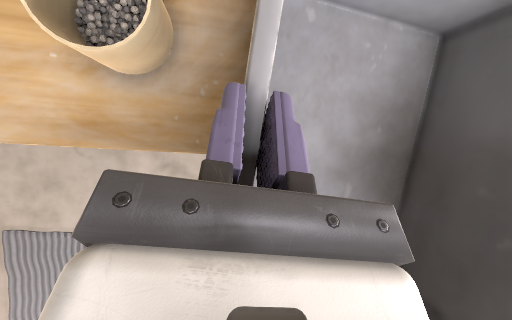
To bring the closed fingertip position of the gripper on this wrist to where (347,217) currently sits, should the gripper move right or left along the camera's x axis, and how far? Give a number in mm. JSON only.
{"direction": "right", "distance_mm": 31}

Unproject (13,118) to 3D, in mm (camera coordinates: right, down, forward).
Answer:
(-310, -53, 284)

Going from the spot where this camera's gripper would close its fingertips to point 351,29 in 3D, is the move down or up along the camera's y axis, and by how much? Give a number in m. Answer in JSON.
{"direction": "up", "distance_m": 0.149}

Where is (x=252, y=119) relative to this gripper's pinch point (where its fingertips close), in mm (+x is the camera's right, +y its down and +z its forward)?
(0, 4, -8)

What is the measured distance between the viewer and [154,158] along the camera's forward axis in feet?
3.733

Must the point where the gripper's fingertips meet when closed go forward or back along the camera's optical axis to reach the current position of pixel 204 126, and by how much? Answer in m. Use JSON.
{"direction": "forward", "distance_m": 0.195}

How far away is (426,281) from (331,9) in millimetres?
382

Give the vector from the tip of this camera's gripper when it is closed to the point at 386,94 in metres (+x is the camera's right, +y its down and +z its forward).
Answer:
(0.191, -0.068, 0.192)

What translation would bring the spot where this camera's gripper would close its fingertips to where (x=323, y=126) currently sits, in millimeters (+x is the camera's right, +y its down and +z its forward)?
(97, -21, 184)

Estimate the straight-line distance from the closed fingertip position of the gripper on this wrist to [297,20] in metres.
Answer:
0.227

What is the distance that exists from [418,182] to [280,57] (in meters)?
0.269

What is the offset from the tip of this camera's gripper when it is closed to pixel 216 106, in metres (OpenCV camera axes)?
(-0.055, -0.051, 0.194)

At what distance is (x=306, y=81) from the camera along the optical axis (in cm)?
30.0

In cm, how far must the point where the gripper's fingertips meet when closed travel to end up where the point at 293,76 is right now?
19.5

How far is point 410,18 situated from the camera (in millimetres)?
296

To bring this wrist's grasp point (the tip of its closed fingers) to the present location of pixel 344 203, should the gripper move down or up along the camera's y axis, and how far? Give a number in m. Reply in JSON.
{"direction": "down", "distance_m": 0.041}

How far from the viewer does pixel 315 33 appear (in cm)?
29.3

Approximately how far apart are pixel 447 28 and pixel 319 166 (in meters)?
0.256

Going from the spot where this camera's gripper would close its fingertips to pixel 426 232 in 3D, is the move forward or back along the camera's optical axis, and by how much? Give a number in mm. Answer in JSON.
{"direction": "forward", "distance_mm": 177}

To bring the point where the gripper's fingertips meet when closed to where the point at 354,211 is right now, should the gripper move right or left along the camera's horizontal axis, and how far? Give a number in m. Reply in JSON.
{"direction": "right", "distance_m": 0.035}
